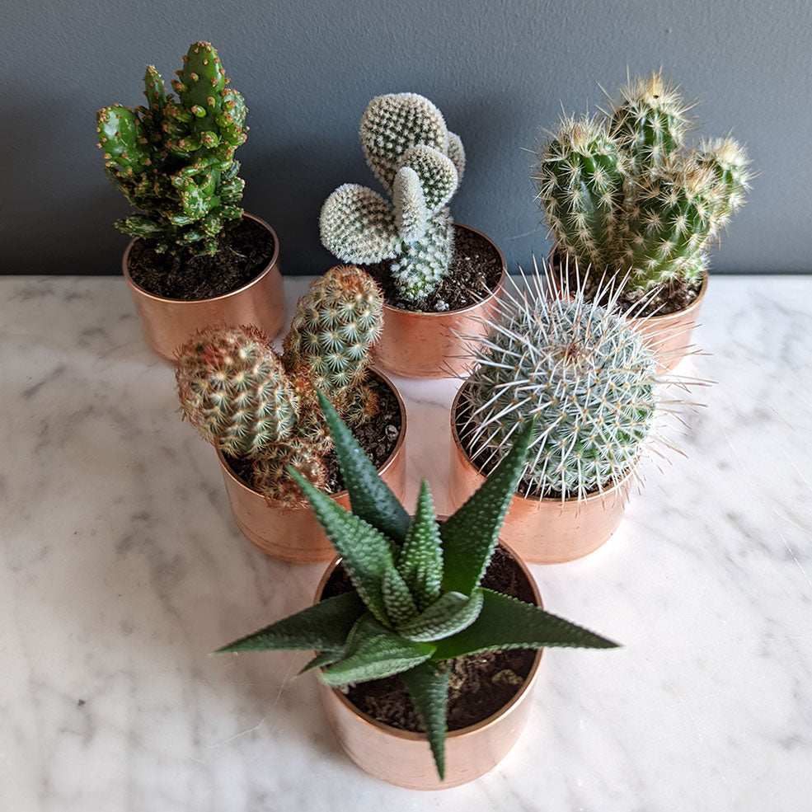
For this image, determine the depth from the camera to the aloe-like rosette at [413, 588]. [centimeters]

32.4

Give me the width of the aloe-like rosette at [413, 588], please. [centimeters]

10.2

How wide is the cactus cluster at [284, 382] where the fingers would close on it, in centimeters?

7.1

